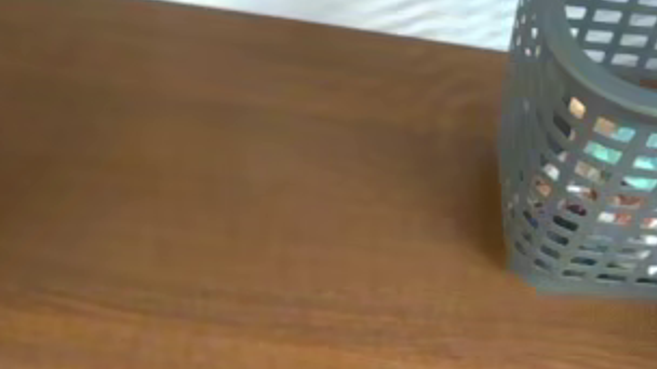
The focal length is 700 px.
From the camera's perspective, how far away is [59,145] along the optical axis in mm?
719

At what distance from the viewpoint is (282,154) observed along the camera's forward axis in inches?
28.65

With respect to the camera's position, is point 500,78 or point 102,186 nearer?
point 102,186

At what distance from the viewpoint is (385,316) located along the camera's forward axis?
610 millimetres

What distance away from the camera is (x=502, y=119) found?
67.9 centimetres

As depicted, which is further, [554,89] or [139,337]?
[139,337]

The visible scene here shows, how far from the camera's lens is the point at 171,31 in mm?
837

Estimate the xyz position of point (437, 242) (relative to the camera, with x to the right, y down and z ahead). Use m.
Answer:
(0.105, 0.056, 0.666)

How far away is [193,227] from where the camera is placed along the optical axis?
0.663m

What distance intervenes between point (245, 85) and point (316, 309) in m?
0.290

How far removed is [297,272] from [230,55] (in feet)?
0.983

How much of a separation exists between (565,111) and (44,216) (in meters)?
0.466

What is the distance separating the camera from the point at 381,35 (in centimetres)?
85.6

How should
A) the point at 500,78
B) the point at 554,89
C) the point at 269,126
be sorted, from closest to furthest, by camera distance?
the point at 554,89 < the point at 269,126 < the point at 500,78

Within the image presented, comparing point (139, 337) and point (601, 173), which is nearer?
point (601, 173)

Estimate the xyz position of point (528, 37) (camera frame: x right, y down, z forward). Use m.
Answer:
(0.157, -0.114, 0.551)

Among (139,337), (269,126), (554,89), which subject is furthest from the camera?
(269,126)

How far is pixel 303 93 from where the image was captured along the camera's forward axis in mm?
785

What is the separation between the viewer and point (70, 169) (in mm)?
700

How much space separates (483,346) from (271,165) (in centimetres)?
27.7

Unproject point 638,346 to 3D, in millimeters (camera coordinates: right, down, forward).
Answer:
(282, 146, 601)

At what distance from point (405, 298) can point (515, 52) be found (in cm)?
23.8

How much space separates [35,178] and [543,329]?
1.615 feet
